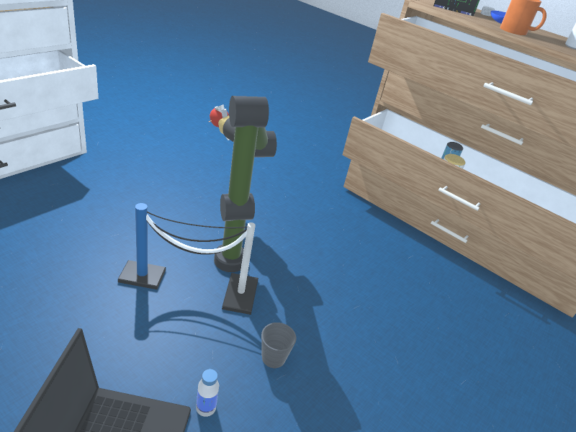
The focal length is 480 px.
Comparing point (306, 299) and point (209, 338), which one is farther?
point (306, 299)

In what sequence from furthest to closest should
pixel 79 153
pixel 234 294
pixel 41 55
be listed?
pixel 79 153
pixel 41 55
pixel 234 294

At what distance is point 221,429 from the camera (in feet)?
3.248

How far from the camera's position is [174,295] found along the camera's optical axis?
1.257m

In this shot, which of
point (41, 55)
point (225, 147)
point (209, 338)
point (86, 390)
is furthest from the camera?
point (225, 147)

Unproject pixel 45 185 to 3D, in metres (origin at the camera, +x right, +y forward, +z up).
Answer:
(-0.776, 1.534, 0.098)

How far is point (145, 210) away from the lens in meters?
1.152

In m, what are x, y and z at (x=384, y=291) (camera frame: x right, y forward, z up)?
(0.284, 1.403, -0.223)

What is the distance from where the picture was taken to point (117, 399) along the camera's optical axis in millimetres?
990

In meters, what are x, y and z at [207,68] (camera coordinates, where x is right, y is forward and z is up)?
(-0.430, 2.566, 0.793)

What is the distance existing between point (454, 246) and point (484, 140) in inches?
13.99

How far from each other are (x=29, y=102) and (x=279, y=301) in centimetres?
87.8

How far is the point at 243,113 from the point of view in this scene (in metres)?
1.085

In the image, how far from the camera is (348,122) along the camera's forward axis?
2310mm

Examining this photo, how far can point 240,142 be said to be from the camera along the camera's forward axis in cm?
114.1

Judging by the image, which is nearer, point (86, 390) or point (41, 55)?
point (86, 390)

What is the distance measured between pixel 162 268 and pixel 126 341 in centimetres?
24.4

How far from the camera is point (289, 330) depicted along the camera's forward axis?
3.715ft

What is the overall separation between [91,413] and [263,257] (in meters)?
0.635

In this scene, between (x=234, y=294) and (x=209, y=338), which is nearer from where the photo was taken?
(x=209, y=338)

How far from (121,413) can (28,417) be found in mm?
241

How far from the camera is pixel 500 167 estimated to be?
1.551 metres

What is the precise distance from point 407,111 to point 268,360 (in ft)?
3.170
